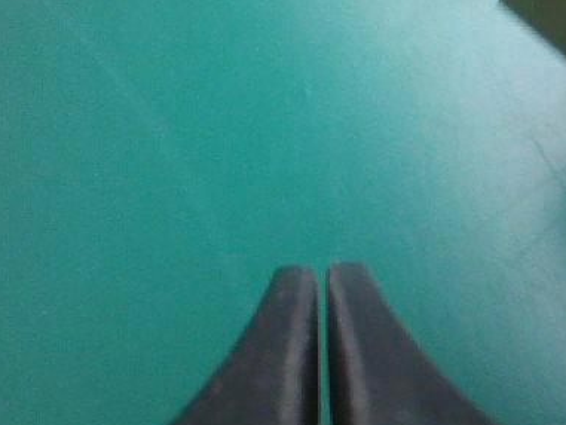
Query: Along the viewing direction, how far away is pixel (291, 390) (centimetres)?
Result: 8.3 cm
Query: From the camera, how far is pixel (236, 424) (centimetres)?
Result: 7.7 cm
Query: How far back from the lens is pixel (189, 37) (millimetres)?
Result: 408 mm
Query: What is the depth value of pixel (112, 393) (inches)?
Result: 14.6 in
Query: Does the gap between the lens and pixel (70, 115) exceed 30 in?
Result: no
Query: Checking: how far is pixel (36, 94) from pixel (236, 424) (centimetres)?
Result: 39.9 cm
